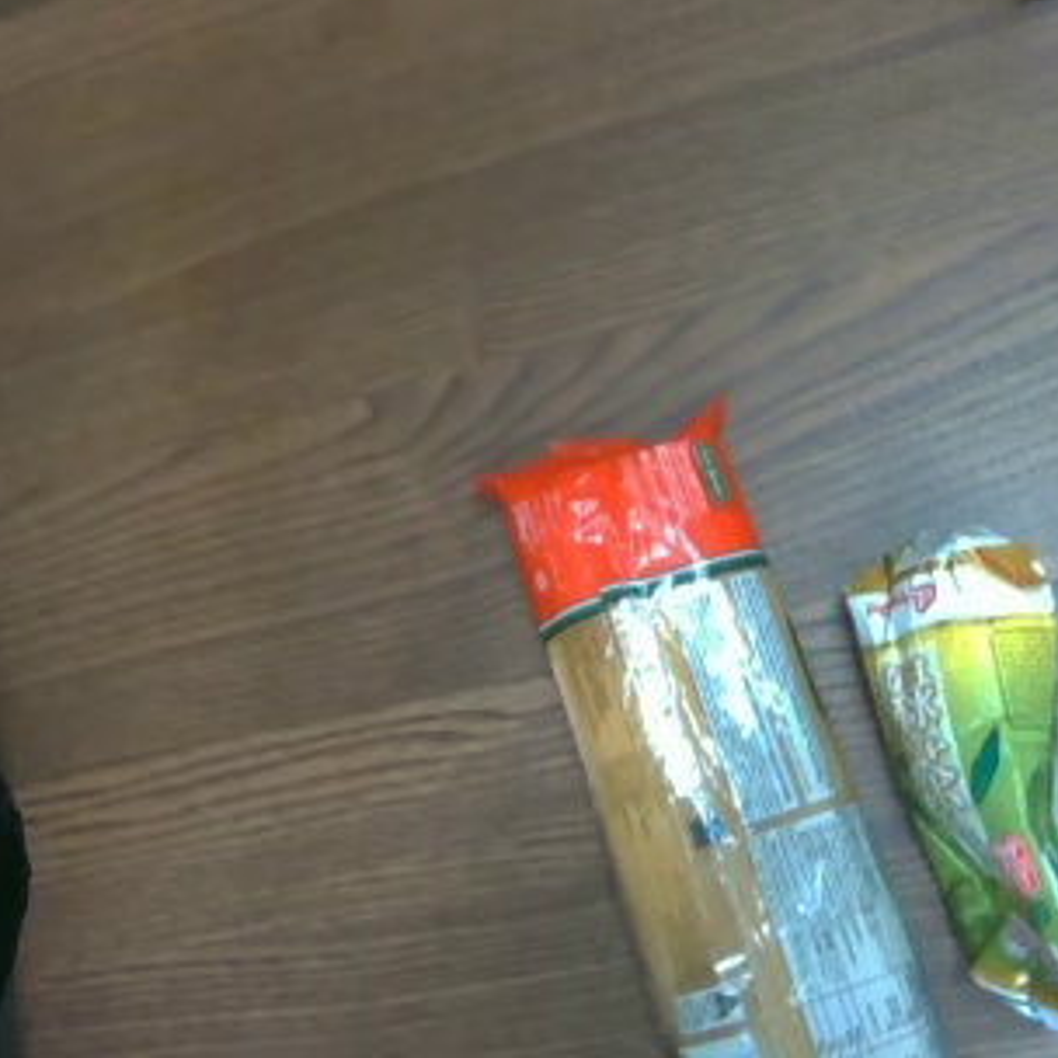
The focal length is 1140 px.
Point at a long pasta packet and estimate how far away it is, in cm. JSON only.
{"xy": [760, 913], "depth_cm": 33.5}
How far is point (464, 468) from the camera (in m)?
0.440
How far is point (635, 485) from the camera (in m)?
0.381
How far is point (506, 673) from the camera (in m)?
0.413
